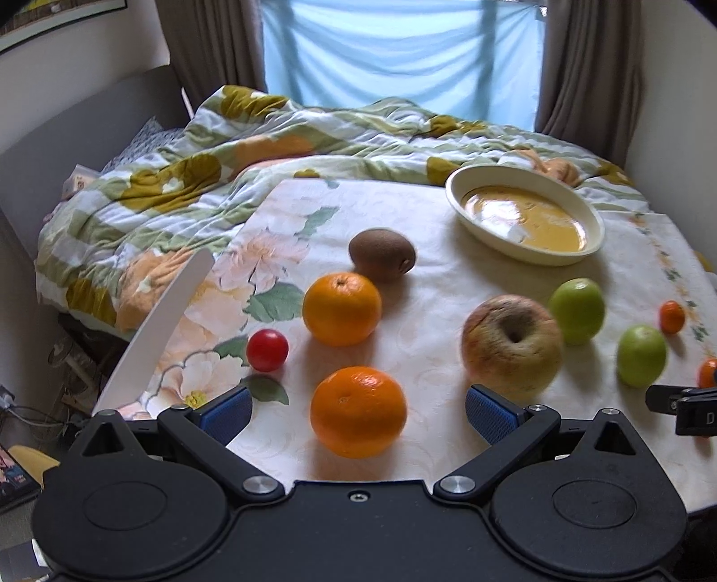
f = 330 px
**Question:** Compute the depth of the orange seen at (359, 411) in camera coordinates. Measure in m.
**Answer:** roughly 0.178 metres

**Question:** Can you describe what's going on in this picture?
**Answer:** A dark gripper reaches over a table with a floral covering, where various fruits and a pale bowl are set out. Behind the table is a bed with a colorful patterned quilt, in front of a window covered by light blue fabric.

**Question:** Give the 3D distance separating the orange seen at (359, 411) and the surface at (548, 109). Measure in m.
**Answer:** roughly 1.555 metres

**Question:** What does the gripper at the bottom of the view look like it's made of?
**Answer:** Mostly black plastic, with metal screws.

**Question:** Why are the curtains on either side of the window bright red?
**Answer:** They're actually a dark grey-brown.

